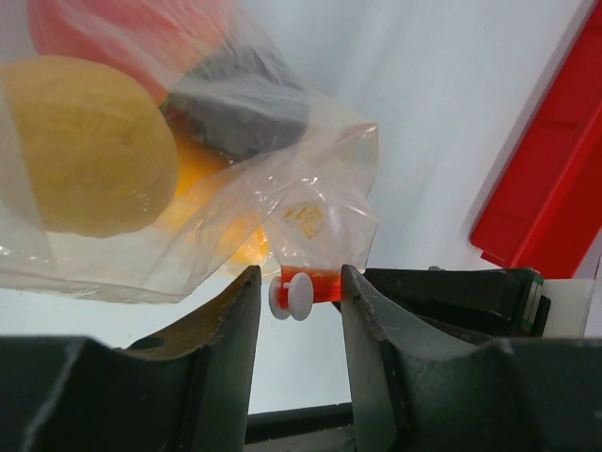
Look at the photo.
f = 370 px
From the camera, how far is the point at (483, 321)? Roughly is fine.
17 cm
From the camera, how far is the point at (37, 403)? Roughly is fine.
3 cm
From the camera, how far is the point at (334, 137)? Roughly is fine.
34 cm
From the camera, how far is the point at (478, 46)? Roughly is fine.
41 cm
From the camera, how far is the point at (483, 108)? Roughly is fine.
46 cm
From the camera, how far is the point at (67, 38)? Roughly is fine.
21 cm
